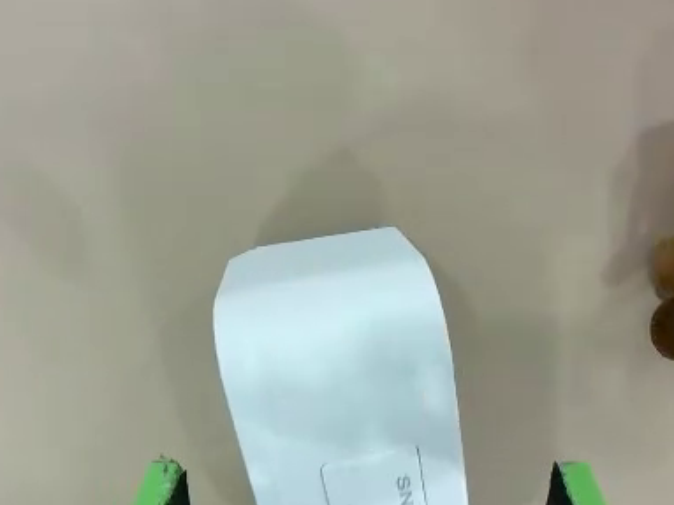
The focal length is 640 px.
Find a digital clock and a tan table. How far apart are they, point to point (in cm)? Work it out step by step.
Digital clock: pixel (333, 363), depth ≈ 12.9 cm
Tan table: pixel (27, 150), depth ≈ 17.5 cm
Difference in the image plane ≈ 11.2 cm
Depth difference = 17.5 - 12.9 = 4.6 cm
Straight-line distance = sqrt(difference in the image plane^2 + depth difference^2) = sqrt(11.2^2 + 4.6^2) = 12.1 cm
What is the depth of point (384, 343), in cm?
12.9
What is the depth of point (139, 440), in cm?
20.8
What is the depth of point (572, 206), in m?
0.190
